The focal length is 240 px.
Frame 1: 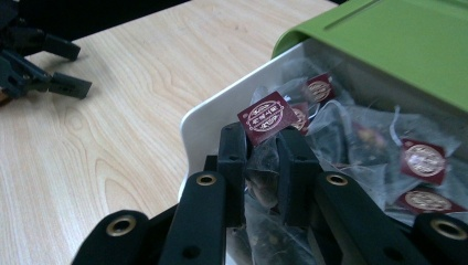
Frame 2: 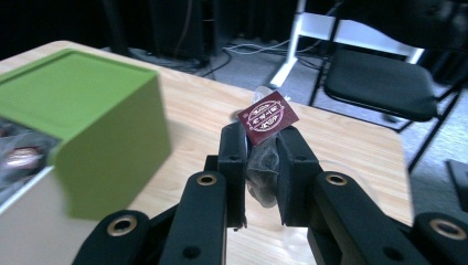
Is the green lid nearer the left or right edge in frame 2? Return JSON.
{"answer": "left"}

